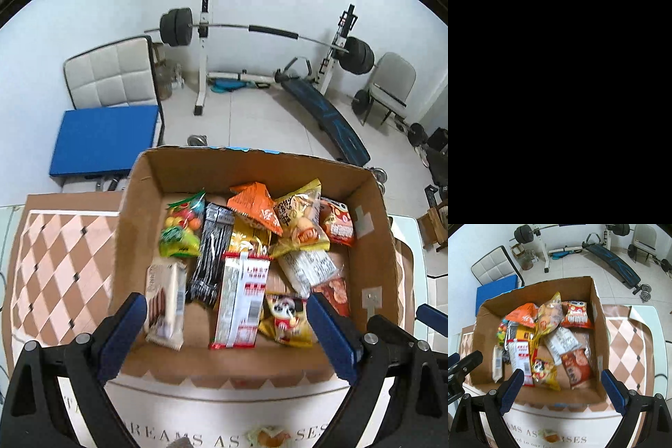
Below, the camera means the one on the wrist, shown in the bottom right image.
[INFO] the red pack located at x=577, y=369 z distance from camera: 10.3 in
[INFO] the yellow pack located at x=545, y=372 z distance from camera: 9.7 in
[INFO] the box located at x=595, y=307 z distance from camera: 9.2 in
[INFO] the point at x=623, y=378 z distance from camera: 10.0 in
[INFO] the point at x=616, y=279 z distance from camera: 50.6 in
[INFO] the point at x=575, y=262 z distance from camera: 60.7 in
